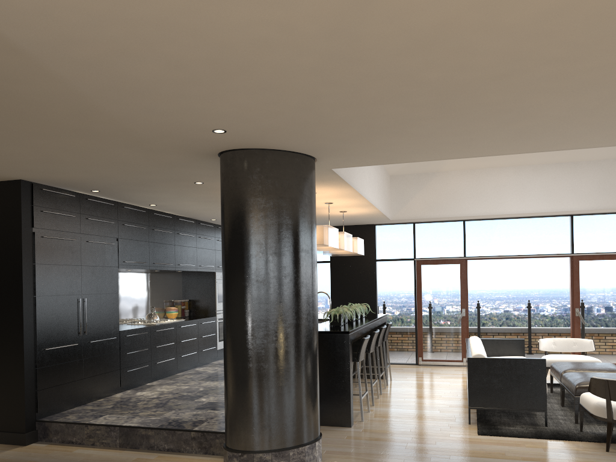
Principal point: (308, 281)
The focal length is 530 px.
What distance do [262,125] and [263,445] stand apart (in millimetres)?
2553

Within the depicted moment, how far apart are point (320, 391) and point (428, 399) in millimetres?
1955

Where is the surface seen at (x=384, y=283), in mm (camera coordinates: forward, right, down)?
(10394, 1489, 22)

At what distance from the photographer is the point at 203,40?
2445 mm

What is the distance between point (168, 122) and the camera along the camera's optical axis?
12.0ft

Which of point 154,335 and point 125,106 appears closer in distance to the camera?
point 125,106

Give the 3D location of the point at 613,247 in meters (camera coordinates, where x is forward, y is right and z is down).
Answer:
(9.28, 5.35, -0.60)

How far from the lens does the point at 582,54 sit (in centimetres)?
268

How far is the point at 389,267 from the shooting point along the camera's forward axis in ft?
34.0

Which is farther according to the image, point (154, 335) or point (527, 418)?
point (154, 335)

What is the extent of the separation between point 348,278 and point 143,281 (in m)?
3.92

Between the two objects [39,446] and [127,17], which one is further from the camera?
[39,446]

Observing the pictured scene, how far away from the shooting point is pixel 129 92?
3088mm

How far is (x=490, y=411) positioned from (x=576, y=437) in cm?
120

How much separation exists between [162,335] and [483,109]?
5880 millimetres

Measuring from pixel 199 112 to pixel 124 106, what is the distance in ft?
1.51

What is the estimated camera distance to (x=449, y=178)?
31.0 ft

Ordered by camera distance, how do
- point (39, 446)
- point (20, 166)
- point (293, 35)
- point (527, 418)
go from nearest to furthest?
point (293, 35) < point (20, 166) < point (39, 446) < point (527, 418)

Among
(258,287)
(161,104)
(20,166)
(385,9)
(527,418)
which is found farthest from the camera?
(527,418)

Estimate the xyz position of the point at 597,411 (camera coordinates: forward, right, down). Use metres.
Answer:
(5.04, 2.75, 1.23)

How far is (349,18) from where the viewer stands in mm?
2265

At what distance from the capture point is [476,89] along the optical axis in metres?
3.15

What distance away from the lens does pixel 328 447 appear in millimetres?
5199
